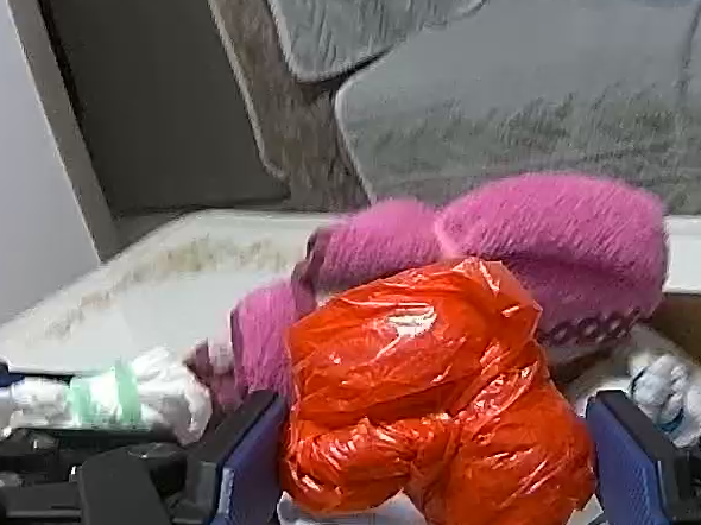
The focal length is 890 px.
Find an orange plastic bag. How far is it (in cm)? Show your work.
Position in the image: (420, 374)
Opposite edges: (290, 493), (556, 391)
Apparent span = √((556 - 290)² + (493 - 391)²) = 285 px
Physical span ≈ 4.6 cm
Distance from the camera = focal length · physical span / apparent span = 890 · 4.6 / 285 = 14.4 cm
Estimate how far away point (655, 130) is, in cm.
111.1
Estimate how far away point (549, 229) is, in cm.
27.1
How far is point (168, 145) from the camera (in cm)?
246.8
